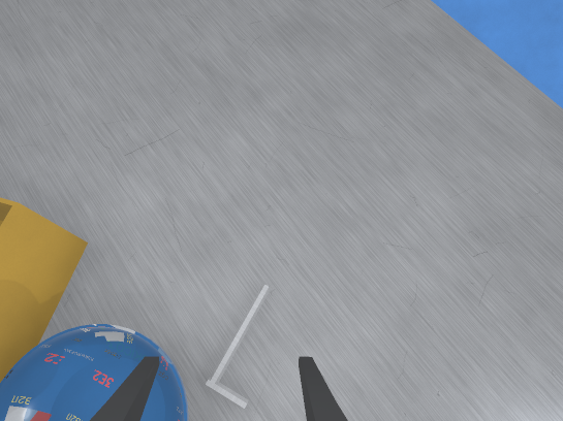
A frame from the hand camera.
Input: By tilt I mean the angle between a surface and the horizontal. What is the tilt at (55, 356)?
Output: roughly 54°
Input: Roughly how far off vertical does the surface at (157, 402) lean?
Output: roughly 90°
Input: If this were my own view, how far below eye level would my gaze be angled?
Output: roughly 66°
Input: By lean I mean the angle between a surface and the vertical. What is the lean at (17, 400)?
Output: roughly 32°
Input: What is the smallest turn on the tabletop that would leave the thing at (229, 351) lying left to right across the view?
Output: roughly 62°
